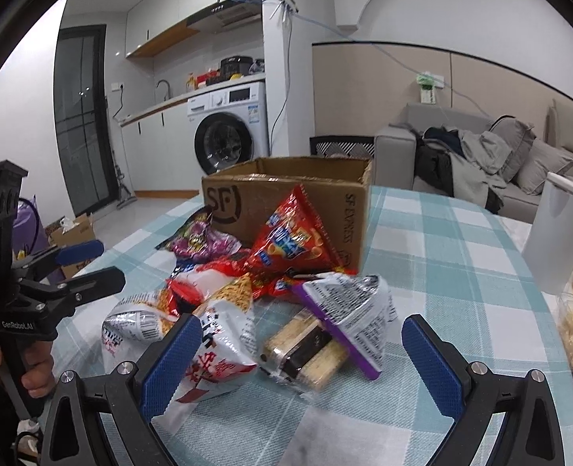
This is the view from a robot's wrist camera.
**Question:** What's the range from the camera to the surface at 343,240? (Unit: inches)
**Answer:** 10.7

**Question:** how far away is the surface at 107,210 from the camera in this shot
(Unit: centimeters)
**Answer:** 241.3

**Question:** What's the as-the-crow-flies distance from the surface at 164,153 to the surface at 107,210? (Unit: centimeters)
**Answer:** 111.1

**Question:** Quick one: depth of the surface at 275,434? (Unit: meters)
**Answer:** 0.134

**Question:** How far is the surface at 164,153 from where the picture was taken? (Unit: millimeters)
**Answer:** 2208

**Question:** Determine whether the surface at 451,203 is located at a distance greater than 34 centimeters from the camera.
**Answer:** yes

